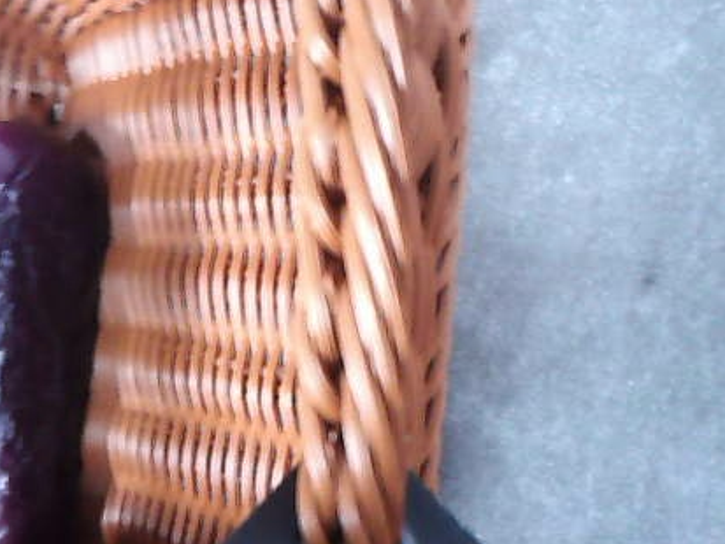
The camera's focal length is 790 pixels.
Who's farther from the camera here, point x=653, y=104 or point x=265, y=42? Answer: Point x=653, y=104
Who's farther from the camera here, point x=655, y=11 or point x=316, y=390? Answer: Point x=655, y=11
Camera-to-point x=541, y=286 range? Answer: About 8.8 inches
Could you check if point x=467, y=300 is closer to the camera than 20 inches? Answer: Yes
How far are point x=541, y=286 and point x=265, y=42 from each other? Answer: About 4.0 inches
Where along the depth axis is point x=39, y=92, counting from the camera? Answer: About 9.1 inches
